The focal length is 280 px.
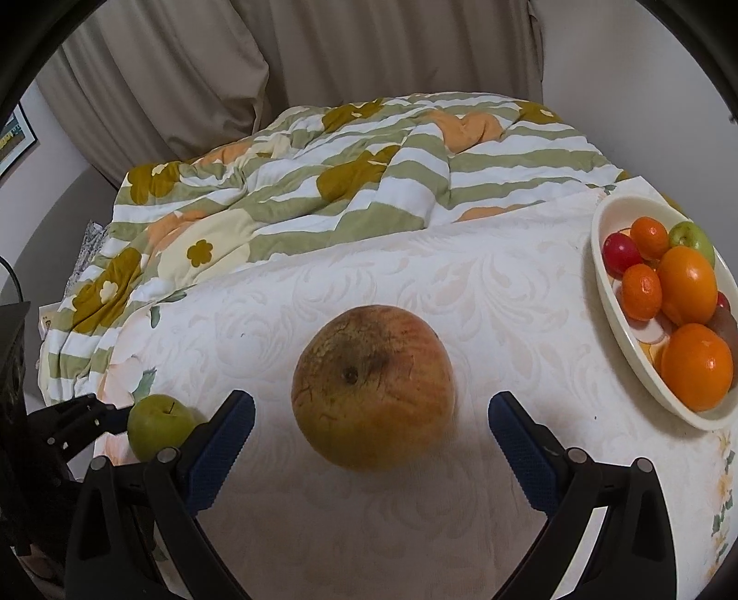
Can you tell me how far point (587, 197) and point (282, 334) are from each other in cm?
31.4

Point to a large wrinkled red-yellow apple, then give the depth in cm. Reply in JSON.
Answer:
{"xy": [374, 386], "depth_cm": 9.5}

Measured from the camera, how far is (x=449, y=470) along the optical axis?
0.125 metres

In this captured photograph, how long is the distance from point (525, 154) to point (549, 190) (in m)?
0.219

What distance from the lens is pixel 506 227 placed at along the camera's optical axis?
0.198 metres

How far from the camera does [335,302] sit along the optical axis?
19.2 centimetres

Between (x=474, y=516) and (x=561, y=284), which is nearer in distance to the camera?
(x=474, y=516)

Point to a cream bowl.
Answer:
[614, 323]

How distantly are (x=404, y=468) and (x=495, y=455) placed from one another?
48 mm

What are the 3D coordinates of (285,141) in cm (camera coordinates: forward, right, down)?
(75.0, -26.6, -55.1)

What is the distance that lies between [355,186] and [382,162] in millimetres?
96

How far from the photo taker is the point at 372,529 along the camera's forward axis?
11.6cm

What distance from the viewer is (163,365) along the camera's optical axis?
200mm

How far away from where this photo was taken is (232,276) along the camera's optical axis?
9.47 inches

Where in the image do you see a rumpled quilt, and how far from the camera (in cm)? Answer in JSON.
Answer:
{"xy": [323, 185], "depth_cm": 54.3}

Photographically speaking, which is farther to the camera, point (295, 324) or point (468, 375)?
point (295, 324)

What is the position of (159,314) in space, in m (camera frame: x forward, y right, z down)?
(0.235, -0.218, -0.002)

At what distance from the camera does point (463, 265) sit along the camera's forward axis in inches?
7.29

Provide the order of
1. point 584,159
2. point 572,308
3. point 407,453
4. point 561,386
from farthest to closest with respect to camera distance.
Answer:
point 584,159, point 572,308, point 561,386, point 407,453

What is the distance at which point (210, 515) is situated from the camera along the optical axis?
130 millimetres
